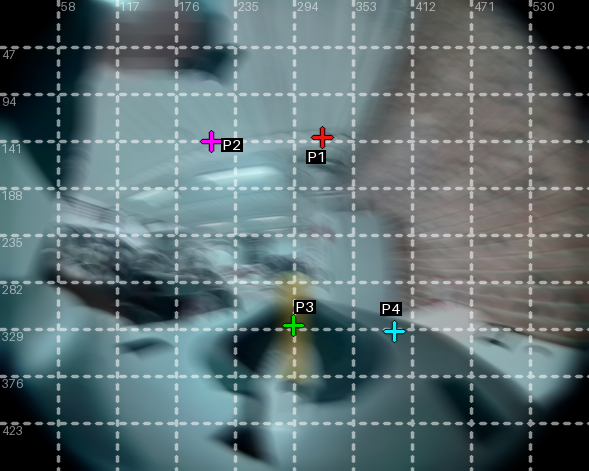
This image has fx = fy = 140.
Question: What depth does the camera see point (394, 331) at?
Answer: 0.2 ft

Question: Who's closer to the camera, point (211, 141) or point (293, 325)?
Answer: point (293, 325)

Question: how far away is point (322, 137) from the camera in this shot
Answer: 5.8 ft

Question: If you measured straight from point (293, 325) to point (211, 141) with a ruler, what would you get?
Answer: 8.3 ft

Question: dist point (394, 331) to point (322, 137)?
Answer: 7.5 ft

